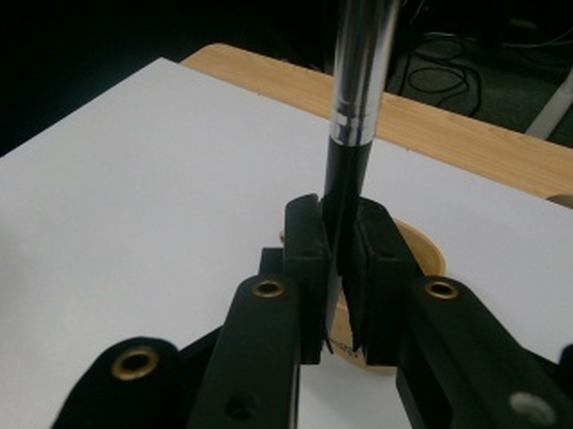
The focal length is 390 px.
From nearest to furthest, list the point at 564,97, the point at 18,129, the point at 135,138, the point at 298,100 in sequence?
the point at 135,138, the point at 298,100, the point at 18,129, the point at 564,97

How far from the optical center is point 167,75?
538 millimetres

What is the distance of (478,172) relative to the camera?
370 mm

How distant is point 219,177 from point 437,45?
5.845ft

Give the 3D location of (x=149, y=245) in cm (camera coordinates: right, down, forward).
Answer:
(-12.1, 2.8, 34.8)

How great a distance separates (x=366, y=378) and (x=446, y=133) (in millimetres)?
281

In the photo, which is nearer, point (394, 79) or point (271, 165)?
point (271, 165)

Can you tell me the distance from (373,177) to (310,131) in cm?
9.6

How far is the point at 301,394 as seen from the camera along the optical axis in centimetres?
24.8

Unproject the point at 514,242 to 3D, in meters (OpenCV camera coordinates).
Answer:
(0.175, 0.021, 0.292)

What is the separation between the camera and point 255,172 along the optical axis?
1.273 ft

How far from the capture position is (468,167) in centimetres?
37.7

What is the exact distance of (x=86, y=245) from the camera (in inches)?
14.16

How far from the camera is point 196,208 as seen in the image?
0.369 meters

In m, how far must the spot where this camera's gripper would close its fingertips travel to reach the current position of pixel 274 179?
0.270

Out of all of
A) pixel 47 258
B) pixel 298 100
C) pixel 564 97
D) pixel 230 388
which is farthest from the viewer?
pixel 564 97

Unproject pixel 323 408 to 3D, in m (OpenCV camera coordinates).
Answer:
(0.023, 0.121, 0.240)

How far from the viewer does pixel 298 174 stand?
0.377 m

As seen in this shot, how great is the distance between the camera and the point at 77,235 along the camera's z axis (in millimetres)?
370

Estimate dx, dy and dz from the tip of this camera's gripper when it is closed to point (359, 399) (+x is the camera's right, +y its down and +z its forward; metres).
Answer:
(0.033, 0.109, 0.128)

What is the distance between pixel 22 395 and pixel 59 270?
0.105 meters

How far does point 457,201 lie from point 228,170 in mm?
218

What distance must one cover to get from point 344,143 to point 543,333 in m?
0.247

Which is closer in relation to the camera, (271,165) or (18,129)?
(271,165)

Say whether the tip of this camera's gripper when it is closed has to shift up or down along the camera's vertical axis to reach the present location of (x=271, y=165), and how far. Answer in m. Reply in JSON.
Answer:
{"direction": "up", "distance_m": 0.056}

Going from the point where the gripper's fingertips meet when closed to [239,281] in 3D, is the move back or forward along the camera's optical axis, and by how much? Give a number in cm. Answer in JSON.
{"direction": "forward", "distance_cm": 19.8}

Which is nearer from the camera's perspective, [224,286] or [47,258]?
[224,286]
